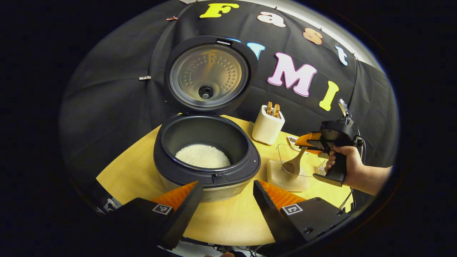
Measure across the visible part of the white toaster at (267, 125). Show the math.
Real size ≈ 13.7 cm
Edges: (255, 120), (280, 131)
Apparent size = sqrt((280 - 255)^2 + (131 - 120)^2) = 27 px
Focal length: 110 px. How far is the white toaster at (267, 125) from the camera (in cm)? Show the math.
Depth = focal length * real size / apparent size = 110 * 13.7 / 27 = 55.8 cm
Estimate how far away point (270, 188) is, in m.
0.112
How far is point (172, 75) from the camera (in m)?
0.223
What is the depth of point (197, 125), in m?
0.334
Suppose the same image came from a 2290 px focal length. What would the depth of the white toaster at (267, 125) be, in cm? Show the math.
Depth = focal length * real size / apparent size = 2290 * 13.7 / 27 = 1162.0 cm
